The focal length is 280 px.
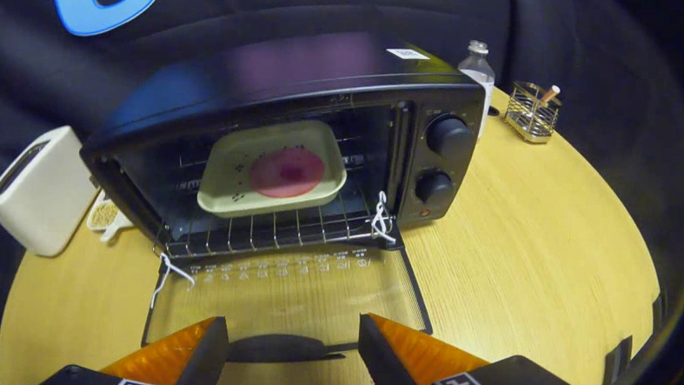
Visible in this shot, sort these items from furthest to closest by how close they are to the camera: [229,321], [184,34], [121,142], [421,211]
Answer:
[184,34]
[421,211]
[229,321]
[121,142]

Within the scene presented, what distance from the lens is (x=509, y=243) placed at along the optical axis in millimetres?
302

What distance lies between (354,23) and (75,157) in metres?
0.693

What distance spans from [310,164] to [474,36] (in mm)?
803

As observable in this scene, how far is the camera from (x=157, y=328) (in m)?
0.223

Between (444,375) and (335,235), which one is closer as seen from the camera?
(444,375)

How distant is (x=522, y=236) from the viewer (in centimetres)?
30.7

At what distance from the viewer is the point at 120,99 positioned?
52.4 cm

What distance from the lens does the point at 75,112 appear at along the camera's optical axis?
47.6 centimetres

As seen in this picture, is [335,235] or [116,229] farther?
[116,229]

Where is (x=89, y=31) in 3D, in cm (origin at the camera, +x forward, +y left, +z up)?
(35.3, 55.6, 46.8)

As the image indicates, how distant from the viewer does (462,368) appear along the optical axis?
3.27 inches

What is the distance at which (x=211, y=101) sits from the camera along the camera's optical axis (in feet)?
0.568

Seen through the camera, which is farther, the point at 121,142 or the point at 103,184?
the point at 103,184

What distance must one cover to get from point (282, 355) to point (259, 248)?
0.395ft

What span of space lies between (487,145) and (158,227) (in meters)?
0.506

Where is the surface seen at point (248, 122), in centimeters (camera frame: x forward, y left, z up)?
(17.1, 5.9, 5.2)

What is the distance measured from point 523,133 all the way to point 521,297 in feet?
1.189

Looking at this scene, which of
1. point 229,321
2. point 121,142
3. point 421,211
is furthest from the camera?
point 421,211

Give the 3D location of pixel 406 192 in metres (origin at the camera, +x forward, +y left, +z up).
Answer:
(0.263, -0.061, 0.001)

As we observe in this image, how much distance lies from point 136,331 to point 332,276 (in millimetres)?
237

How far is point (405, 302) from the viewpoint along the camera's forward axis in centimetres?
25.8

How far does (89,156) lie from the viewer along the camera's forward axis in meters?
0.160
